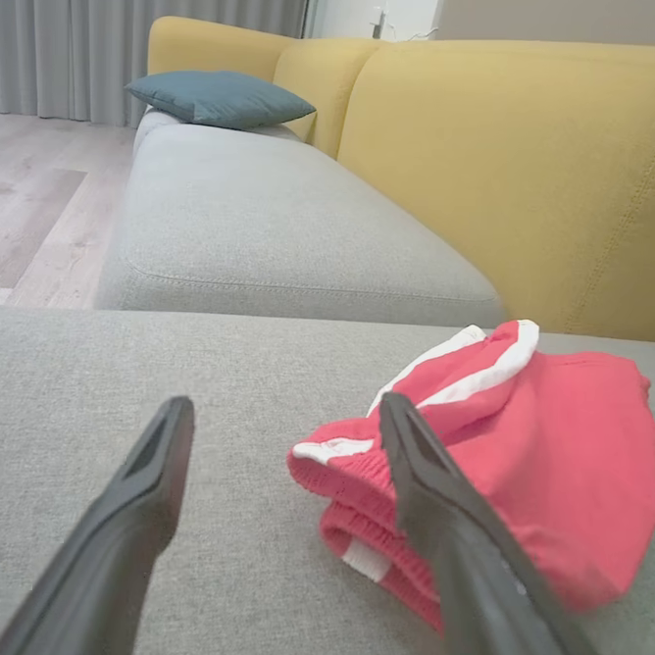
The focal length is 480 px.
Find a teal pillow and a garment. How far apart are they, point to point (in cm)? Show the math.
Teal pillow: at (220, 98), depth ≈ 147.4 cm
Garment: at (555, 478), depth ≈ 24.4 cm
Difference across the image ≈ 95.9 cm
Depth difference = 147.4 − 24.4 = 123.0 cm
Total distance = √(difference across the image² + depth difference²) = √(95.9² + 123.0²) = 156.0 cm
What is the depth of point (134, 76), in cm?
310.5
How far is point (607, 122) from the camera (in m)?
0.59
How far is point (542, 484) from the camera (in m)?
0.23
